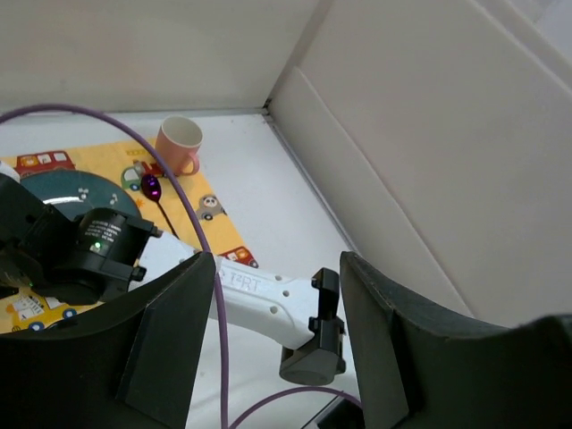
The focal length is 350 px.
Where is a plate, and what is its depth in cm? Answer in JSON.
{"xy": [76, 192], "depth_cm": 59.1}
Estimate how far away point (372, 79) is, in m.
0.813
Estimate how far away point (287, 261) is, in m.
0.767
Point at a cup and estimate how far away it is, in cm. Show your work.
Location: (180, 138)
Edges: (155, 143), (198, 147)
Apparent size = sqrt((198 - 155)^2 + (147 - 143)^2) = 43 px
Actual size ≈ 8.6 cm
Depth = focal length * actual size / apparent size = 350 * 8.6 / 43 = 70.0 cm
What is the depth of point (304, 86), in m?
0.957
